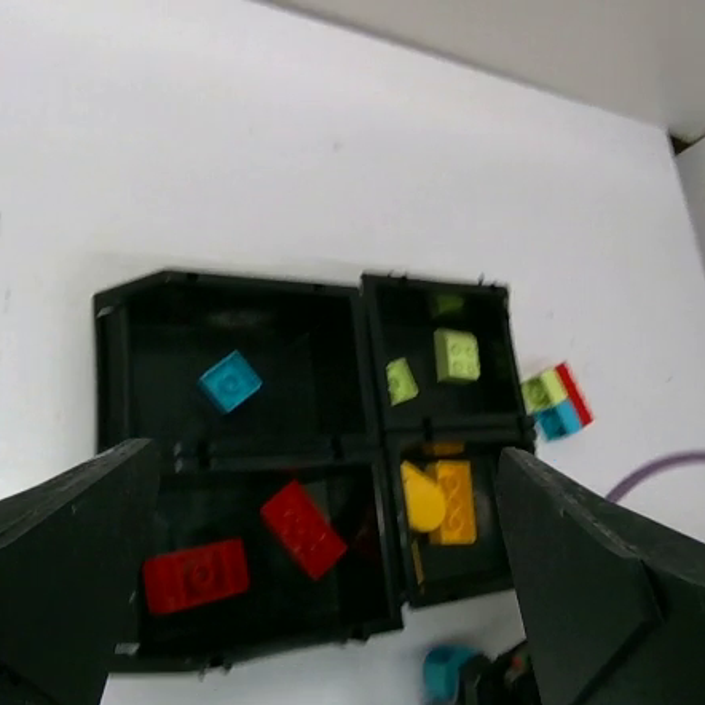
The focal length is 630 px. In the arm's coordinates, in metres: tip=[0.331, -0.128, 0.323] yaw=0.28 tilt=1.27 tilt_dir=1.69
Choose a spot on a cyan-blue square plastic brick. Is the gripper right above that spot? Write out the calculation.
Cyan-blue square plastic brick: at (230, 382)
Spot straight below the gripper: (125, 554)
Error right in the picture ≈ 0.055 m
Error up in the picture ≈ 0.124 m
Picture right, in the arm's axes = (cos(yaw), sin(yaw)) = (cos(0.28), sin(0.28)) = (0.961, 0.276)
Picture up, in the arm's axes = (-sin(yaw), cos(yaw)) = (-0.276, 0.961)
Move = error right × picture right + error up × picture up = 0.055 × (0.961, 0.276) + 0.124 × (-0.276, 0.961) = (0.019, 0.134) m
Target = tip + move = (0.331, -0.128) + (0.019, 0.134) = (0.350, 0.006) m
Distance to move = √(0.019² + 0.134²) = 0.135 m
Lined up (within 0.02 m)? 0.135 ≥ 0.02, so no
